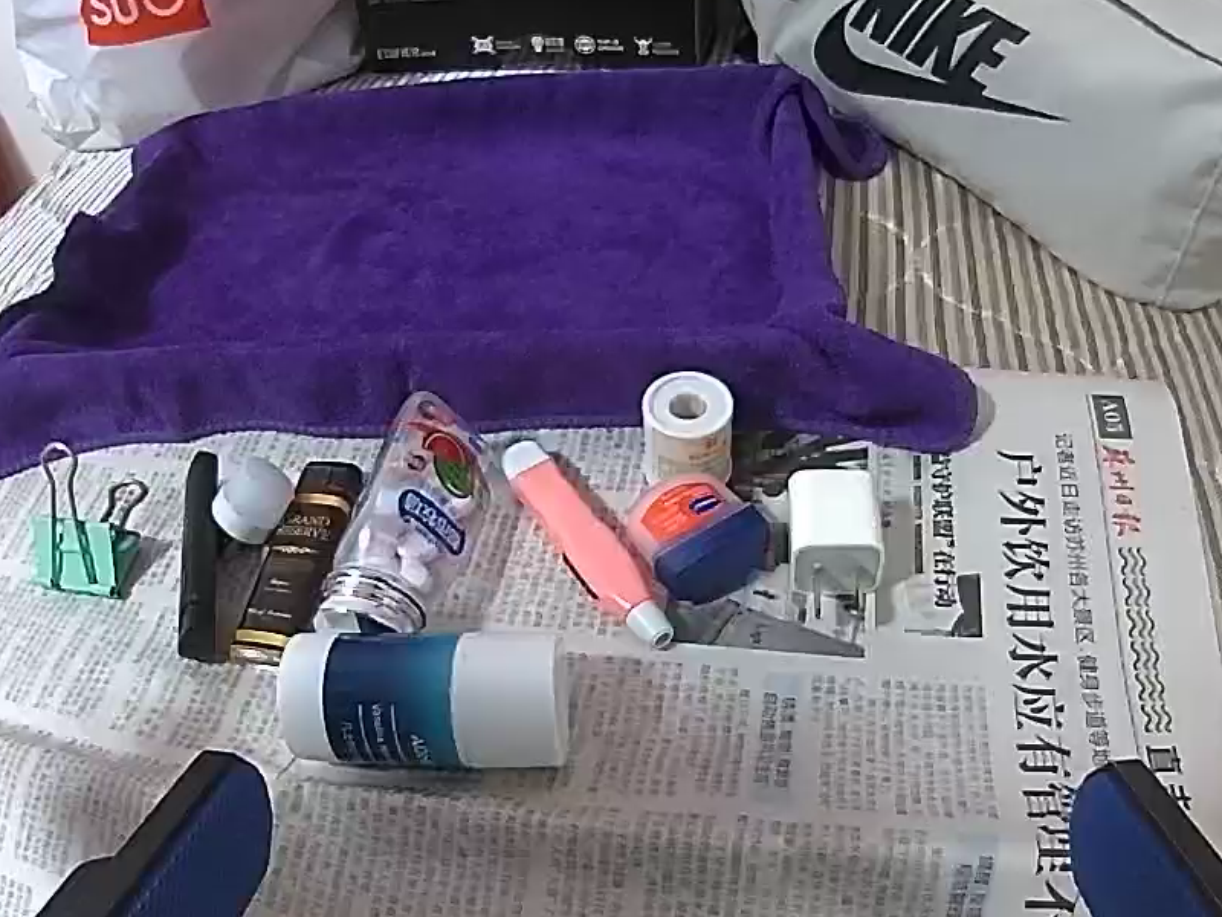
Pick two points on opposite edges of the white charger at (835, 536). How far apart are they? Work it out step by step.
Actual size ≈ 3.7 cm
Opposite edges: (833, 468), (838, 593)
Size in the image = sqrt((838 - 833)^2 + (593 - 468)^2) = 125 px
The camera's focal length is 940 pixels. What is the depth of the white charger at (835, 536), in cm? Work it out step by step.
Distance from the camera = focal length * actual size / size in the image = 940 * 3.7 / 125 = 27.8 cm
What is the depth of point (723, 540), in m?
0.272
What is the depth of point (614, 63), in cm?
51.2
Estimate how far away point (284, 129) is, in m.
0.443
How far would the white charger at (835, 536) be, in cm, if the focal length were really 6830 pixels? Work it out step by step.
Distance from the camera = focal length * actual size / size in the image = 6830 * 3.7 / 125 = 202.2 cm
